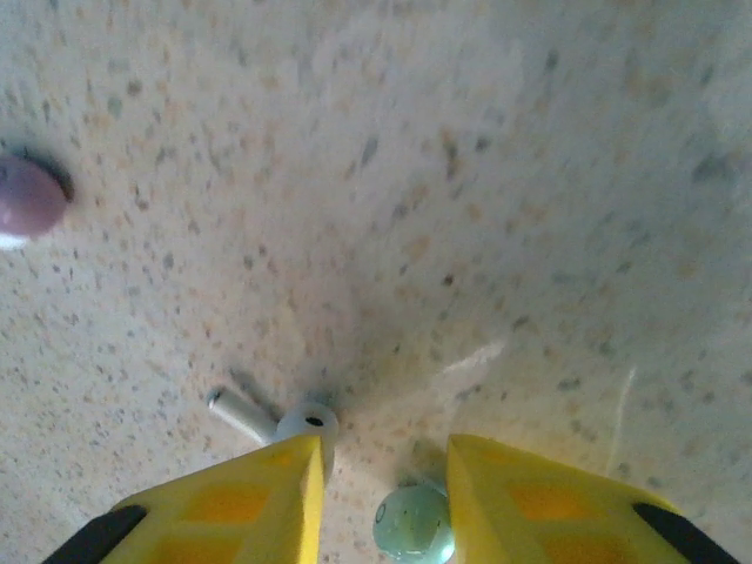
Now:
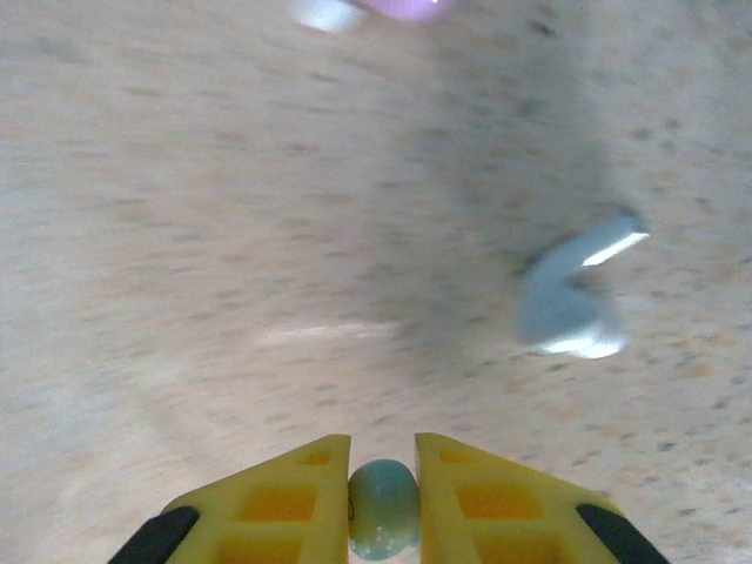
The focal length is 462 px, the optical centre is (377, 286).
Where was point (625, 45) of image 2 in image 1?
[193, 201]
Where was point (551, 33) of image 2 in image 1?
[148, 206]
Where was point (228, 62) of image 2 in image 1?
[9, 271]
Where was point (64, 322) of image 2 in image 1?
[32, 455]
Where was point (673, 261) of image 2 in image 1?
[341, 360]
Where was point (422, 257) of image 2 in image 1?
[181, 383]
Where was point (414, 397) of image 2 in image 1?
hidden
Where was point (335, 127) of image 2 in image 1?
[81, 300]
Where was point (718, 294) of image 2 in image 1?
[395, 383]
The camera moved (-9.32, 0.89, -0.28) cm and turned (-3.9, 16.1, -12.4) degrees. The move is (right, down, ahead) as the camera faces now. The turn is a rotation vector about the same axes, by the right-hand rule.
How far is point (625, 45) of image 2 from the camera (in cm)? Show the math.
In image 1: (193, 201)
Lens distortion: small
Corrected for the turn = (193, 201) rotated by (3.9, -16.1, 12.4) degrees = (47, 90)
Parallax in x = 47 − 625 = -578 px
Pixels from centre = 47 − 377 = -330 px
Depth = (focal length × move right − pixels from centre × move ahead) / parallax = (462 × (-9.32) − (-330) × (-0.28)) / (-578) = (-4305.84 − 92.4) / (-578) = -4398.24 / (-578) = 7.6 cm
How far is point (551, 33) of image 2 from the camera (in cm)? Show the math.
In image 1: (148, 206)
Lens distortion: small
Corrected for the turn = (148, 206) rotated by (3.9, -16.1, 12.4) degrees = (-18, 78)
Parallax in x = -18 − 551 = -569 px
Pixels from centre = -18 − 377 = -395 px
Depth = (focal length × move right − pixels from centre × move ahead) / parallax = (462 × (-9.32) − (-395) × (-0.28)) / (-569) = (-4305.84 − 110.6) / (-569) = -4416.44 / (-569) = 7.8 cm
